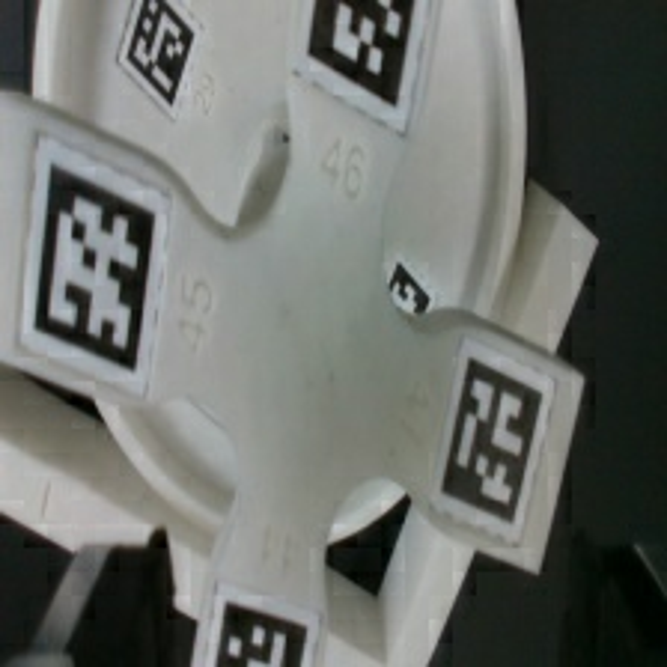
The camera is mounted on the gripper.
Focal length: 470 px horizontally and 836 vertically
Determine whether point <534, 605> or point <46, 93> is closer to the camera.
point <46, 93>
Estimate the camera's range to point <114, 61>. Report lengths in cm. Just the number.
19.2
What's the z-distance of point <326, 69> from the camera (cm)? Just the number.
9.4
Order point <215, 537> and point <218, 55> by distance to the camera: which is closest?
point <218, 55>
